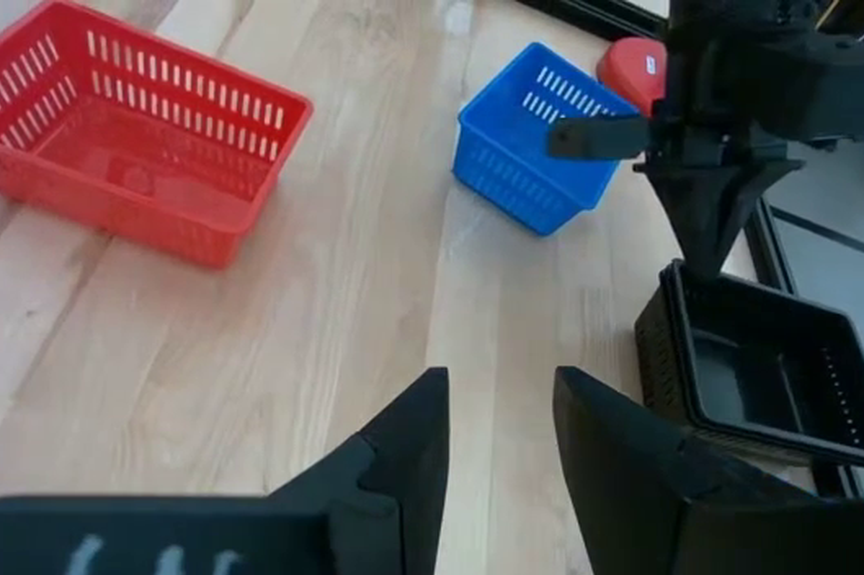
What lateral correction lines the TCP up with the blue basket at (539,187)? 5.1 cm to the right
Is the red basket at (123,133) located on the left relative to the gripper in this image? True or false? true
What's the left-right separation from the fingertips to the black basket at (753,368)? 22.0 cm to the right
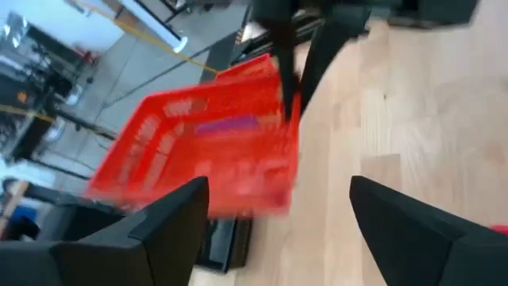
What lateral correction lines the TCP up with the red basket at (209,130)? 6.2 cm to the left
